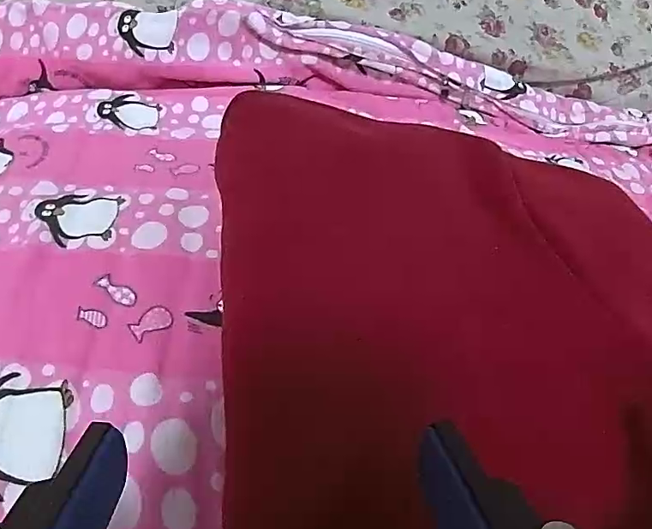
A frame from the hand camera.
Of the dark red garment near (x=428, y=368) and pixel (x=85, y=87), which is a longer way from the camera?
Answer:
pixel (x=85, y=87)
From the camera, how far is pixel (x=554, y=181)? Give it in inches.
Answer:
9.0
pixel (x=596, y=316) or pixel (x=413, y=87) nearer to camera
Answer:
pixel (x=596, y=316)
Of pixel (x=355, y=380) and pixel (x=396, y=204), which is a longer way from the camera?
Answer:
pixel (x=396, y=204)
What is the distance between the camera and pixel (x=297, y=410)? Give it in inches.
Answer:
5.5
